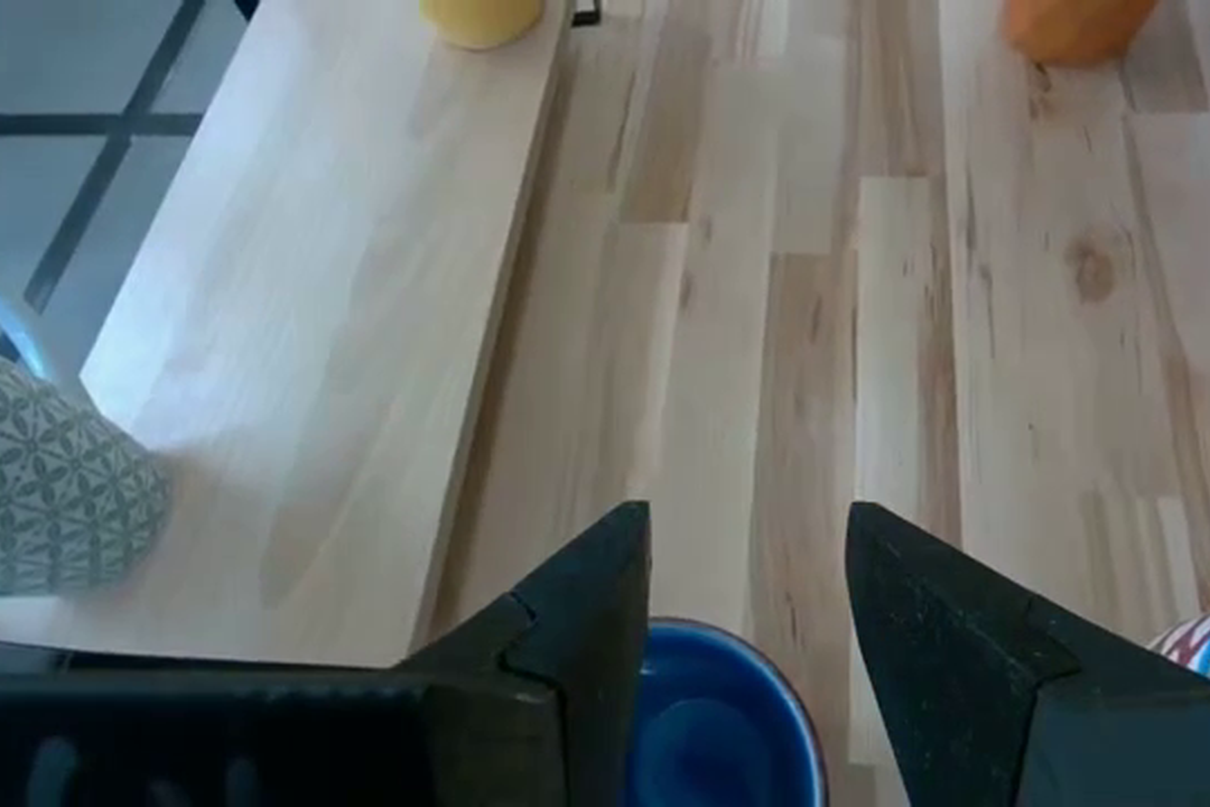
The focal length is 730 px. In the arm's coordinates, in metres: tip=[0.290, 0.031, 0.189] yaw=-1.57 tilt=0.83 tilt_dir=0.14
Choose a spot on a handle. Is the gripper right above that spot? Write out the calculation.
Handle: at (7, 305)
Spot straight below the gripper: (796, 683)
Error right in the picture ≈ -0.286 m
Error up in the picture ≈ 0.127 m
Picture right, in the arm's axes = (cos(yaw), sin(yaw)) = (cos(-1.57), sin(-1.57)) = (0.001, -1.000)
Picture up, in the arm's axes = (-sin(yaw), cos(yaw)) = (1.000, 0.001)
Move = error right × picture right + error up × picture up = -0.286 × (0.001, -1.000) + 0.127 × (1.000, 0.001) = (0.127, 0.286) m
Target = tip + move = (0.290, 0.031) + (0.127, 0.286) = (0.417, 0.317) m
Length of the move = √(0.127² + 0.286²) = 0.313 m
Lined up (within 0.02 m)? 0.313 ≥ 0.02, so no
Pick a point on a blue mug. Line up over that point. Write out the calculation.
Blue mug: at (724, 752)
Spot straight below the gripper: (796, 683)
Error right in the picture ≈ -0.028 m
Error up in the picture ≈ -0.025 m
Picture right, in the arm's axes = (cos(yaw), sin(yaw)) = (cos(-1.57), sin(-1.57)) = (0.001, -1.000)
Picture up, in the arm's axes = (-sin(yaw), cos(yaw)) = (1.000, 0.001)
Move = error right × picture right + error up × picture up = -0.028 × (0.001, -1.000) + (-0.025) × (1.000, 0.001) = (-0.025, 0.028) m
Target = tip + move = (0.290, 0.031) + (-0.025, 0.028) = (0.265, 0.059) m
Length of the move = √((-0.025)² + 0.028²) = 0.038 m
Lined up before the move (within 0.02 m)? 0.038 ≥ 0.02, so no
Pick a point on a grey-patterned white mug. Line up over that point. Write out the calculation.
Grey-patterned white mug: at (68, 480)
Spot straight below the gripper: (796, 683)
Error right in the picture ≈ -0.245 m
Error up in the picture ≈ 0.059 m
Picture right, in the arm's axes = (cos(yaw), sin(yaw)) = (cos(-1.57), sin(-1.57)) = (0.001, -1.000)
Picture up, in the arm's axes = (-sin(yaw), cos(yaw)) = (1.000, 0.001)
Move = error right × picture right + error up × picture up = -0.245 × (0.001, -1.000) + 0.059 × (1.000, 0.001) = (0.059, 0.245) m
Target = tip + move = (0.290, 0.031) + (0.059, 0.245) = (0.349, 0.276) m
Length of the move = √(0.059² + 0.245²) = 0.252 m
Lined up before the move (within 0.02 m)? 0.252 ≥ 0.02, so no
